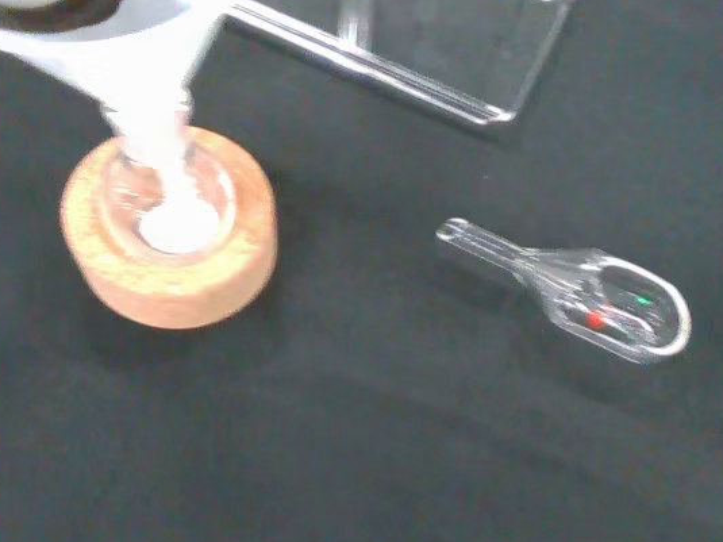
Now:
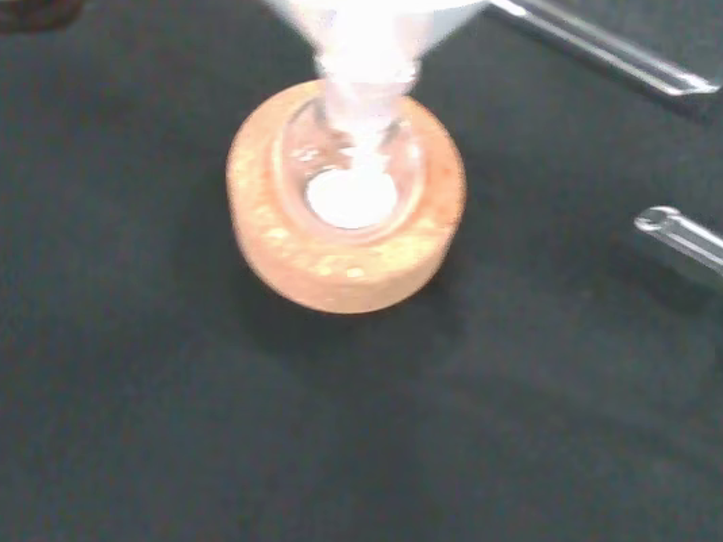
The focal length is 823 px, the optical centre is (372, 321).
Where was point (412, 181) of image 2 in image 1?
[226, 209]
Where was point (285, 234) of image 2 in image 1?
[112, 259]
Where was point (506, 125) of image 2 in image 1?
[328, 158]
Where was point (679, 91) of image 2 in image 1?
[482, 120]
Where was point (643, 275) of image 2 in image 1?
[448, 278]
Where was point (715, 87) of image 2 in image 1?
[512, 115]
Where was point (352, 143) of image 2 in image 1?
[157, 178]
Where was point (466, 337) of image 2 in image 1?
[290, 341]
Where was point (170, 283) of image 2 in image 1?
[23, 311]
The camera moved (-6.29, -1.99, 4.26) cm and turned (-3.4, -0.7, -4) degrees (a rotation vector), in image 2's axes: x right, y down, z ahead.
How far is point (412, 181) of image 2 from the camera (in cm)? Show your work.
Match in image 1: (226, 209)
Lens distortion: small
Corrected for the turn = (226, 209) rotated by (3.4, 0.7, 4) degrees = (245, 149)
Shift in x = 245 - 412 = -167 px
Pixels from centre = 245 - 372 = -127 px
Depth = (focal length * move right - pixels from centre * move ahead) / shift = (823 * (-6.29) - (-127) * 4.26) / (-167) = (-5176.67 - (-541.02)) / (-167) = -4635.65 / (-167) = 27.8 cm
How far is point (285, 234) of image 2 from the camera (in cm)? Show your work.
Match in image 1: (112, 259)
Lens distortion: small
Corrected for the turn = (112, 259) rotated by (3.4, 0.7, 4) degrees = (128, 192)
Shift in x = 128 - 285 = -157 px
Pixels from centre = 128 - 372 = -244 px
Depth = (focal length * move right - pixels from centre * move ahead) / shift = (823 * (-6.29) - (-244) * 4.26) / (-157) = (-5176.67 - (-1039.44)) / (-157) = -4137.23 / (-157) = 26.4 cm
